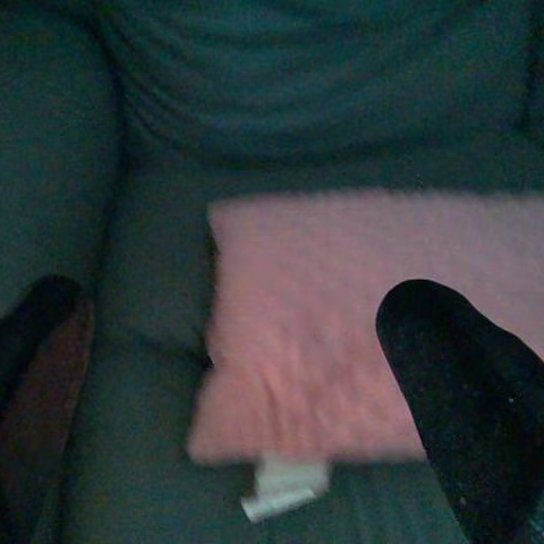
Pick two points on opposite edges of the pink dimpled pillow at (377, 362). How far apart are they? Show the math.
Actual size ≈ 20.7 cm
Endpoints: (377, 190), (377, 459)
Apparent size = 459 − 190 = 269 px
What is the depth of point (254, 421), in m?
0.313
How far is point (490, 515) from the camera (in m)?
0.067
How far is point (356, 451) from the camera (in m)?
0.302
